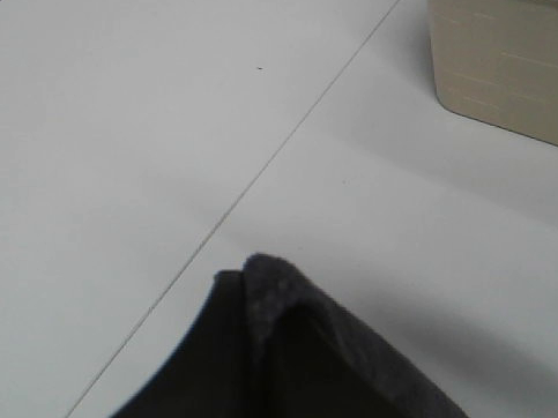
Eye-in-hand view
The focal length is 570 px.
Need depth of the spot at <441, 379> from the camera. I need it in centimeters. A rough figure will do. About 49 cm
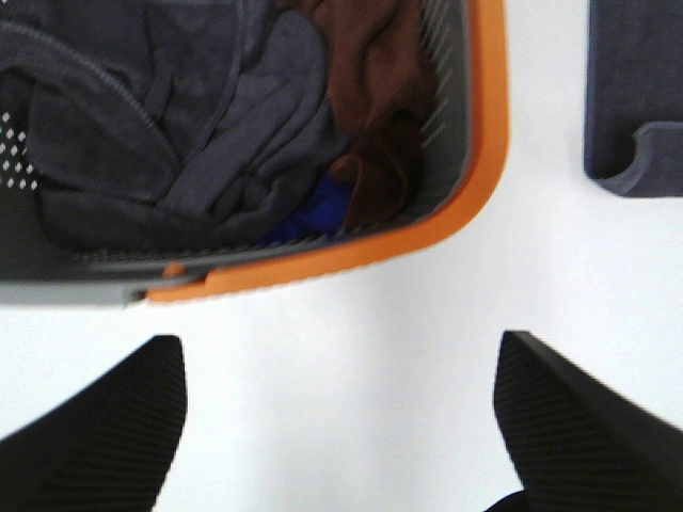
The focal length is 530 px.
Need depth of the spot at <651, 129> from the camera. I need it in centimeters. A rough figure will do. About 35 cm
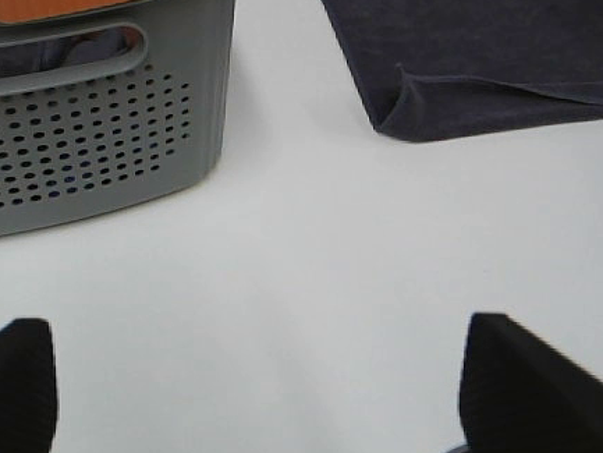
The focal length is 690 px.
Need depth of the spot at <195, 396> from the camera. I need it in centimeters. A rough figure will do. About 38 cm
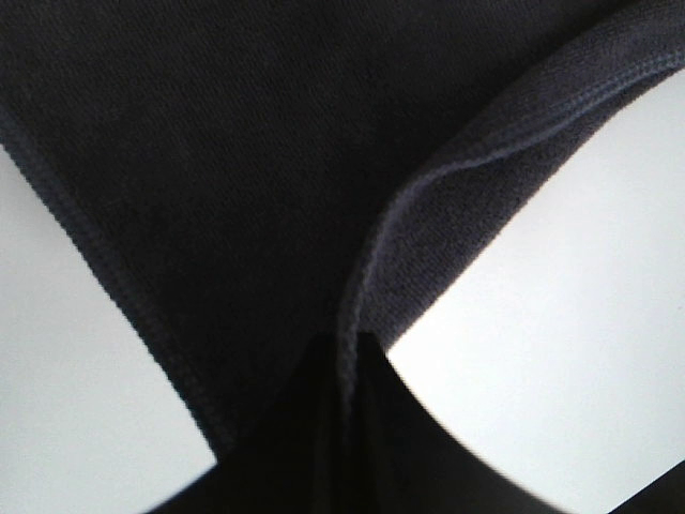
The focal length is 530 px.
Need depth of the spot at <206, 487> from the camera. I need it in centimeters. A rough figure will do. About 6 cm
